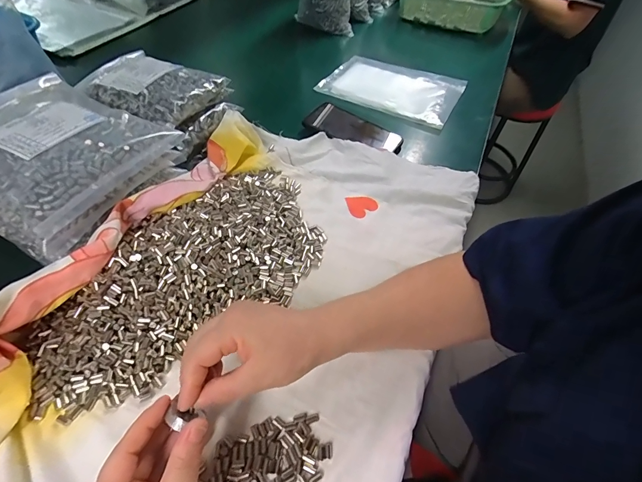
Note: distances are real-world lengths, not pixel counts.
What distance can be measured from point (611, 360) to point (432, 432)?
1.134 ft

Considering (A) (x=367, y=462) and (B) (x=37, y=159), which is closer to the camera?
(A) (x=367, y=462)

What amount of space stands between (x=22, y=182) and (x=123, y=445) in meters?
0.264

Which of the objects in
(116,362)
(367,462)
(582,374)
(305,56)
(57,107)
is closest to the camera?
(582,374)

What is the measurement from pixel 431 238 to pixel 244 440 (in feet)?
1.033

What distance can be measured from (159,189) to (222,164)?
0.347ft

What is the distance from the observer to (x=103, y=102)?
0.450m

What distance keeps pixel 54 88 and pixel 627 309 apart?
2.058ft

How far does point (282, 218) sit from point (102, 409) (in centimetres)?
27.2

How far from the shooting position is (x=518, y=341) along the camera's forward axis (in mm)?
292

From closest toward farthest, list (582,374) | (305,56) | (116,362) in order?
1. (582,374)
2. (116,362)
3. (305,56)

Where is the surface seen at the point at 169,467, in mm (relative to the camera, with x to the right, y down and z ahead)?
(-96, 144, 216)

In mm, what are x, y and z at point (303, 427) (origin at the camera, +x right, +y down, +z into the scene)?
(-15, 165, 299)

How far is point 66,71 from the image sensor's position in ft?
2.279

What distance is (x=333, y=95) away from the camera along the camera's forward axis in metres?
0.671

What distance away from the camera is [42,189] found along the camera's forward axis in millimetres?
322

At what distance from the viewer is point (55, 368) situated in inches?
12.19

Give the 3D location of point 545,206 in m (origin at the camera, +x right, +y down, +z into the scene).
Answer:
(1.080, -0.168, 1.632)

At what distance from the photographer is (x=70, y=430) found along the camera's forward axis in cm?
28.5

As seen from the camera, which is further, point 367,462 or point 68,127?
point 68,127

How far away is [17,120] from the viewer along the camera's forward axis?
37.2cm

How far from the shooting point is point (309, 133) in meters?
0.556

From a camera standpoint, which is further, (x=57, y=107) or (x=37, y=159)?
(x=57, y=107)
